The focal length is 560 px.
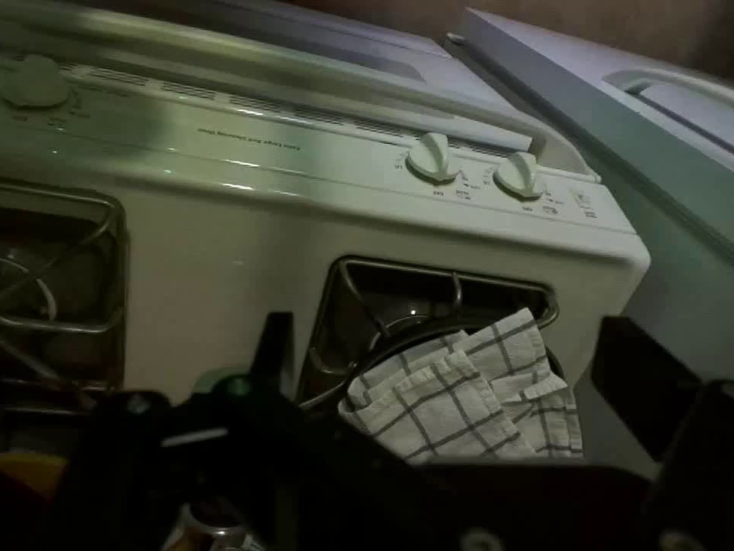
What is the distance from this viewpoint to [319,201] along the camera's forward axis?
404 mm

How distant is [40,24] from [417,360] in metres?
0.412

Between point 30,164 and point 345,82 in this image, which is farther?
point 345,82

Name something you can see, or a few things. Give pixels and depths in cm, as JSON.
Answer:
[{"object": "checked towel", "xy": [449, 409], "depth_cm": 44.5}]

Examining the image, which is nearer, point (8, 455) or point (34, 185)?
point (34, 185)

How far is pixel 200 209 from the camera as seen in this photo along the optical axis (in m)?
0.392

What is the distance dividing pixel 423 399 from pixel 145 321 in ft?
0.764

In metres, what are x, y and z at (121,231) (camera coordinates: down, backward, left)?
(-0.032, -0.396, 0.177)

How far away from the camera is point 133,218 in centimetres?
39.2

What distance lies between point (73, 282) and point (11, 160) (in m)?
0.107

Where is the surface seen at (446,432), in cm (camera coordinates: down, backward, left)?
(12.5, -45.1, -6.3)

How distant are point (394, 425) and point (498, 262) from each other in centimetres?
15.4

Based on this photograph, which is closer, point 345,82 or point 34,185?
point 34,185

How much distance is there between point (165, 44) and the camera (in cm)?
47.6

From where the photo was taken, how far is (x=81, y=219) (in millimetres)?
391

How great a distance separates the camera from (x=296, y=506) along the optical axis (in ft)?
0.320

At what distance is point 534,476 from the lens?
0.309ft

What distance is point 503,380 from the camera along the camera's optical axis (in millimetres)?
450
